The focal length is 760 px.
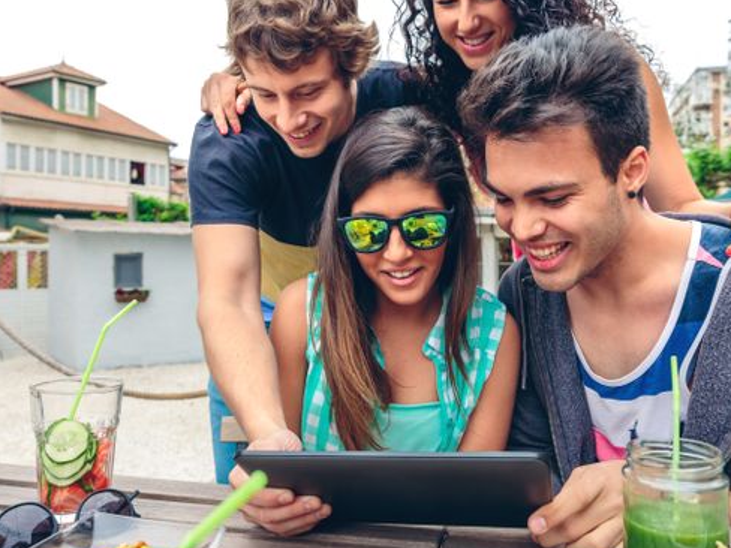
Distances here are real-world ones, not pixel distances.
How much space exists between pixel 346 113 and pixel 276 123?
0.87 feet

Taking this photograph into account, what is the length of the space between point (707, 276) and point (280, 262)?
1.43 m

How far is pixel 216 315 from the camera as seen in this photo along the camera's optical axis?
2.05 m

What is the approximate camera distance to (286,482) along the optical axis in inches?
50.5

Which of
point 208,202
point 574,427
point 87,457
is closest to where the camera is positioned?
point 87,457

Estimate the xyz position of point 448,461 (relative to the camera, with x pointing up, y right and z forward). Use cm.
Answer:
(-28, 12, 111)

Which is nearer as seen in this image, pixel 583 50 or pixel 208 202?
pixel 583 50

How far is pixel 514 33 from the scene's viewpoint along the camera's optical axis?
88.6 inches

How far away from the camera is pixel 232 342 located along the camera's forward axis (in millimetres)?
1968

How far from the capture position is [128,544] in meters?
1.24

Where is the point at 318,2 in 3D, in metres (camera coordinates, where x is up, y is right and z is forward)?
(0.76, -0.13, 2.13)

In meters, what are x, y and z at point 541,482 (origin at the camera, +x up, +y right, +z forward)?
(-0.32, 0.27, 1.15)

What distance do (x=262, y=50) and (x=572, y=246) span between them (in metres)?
0.98

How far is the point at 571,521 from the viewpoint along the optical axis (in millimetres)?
1224

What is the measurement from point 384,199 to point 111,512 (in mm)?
902

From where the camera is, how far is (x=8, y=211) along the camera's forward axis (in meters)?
27.1

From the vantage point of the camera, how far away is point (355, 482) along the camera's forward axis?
4.06 feet

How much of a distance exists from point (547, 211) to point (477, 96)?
1.01 feet

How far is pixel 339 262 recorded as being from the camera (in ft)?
6.33

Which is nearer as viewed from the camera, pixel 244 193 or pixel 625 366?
pixel 625 366

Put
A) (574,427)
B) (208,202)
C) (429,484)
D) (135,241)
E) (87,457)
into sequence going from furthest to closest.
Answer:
(135,241), (208,202), (574,427), (87,457), (429,484)

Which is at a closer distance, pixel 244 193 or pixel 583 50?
pixel 583 50

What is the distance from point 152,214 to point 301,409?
23083 mm
